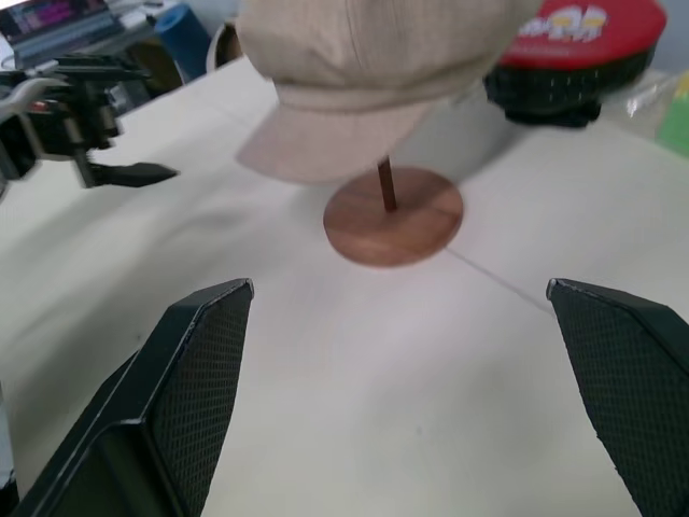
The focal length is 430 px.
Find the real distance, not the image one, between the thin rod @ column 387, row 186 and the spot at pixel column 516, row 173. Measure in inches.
Straight line: 5.6 in.

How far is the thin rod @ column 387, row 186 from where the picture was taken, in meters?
0.416 m, roughly.

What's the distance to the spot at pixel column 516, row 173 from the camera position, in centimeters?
It's 44.1 cm away.

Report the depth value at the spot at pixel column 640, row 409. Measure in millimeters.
Its depth is about 72 mm.

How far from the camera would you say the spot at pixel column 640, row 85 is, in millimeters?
That's 480 mm.

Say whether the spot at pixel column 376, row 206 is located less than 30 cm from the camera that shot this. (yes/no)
no

